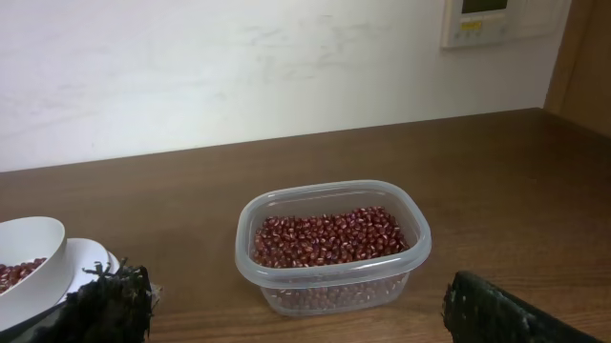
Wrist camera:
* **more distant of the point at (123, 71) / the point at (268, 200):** point at (123, 71)
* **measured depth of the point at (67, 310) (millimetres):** 65
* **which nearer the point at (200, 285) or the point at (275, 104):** point at (200, 285)
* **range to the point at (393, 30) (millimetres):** 548
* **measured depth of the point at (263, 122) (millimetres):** 610
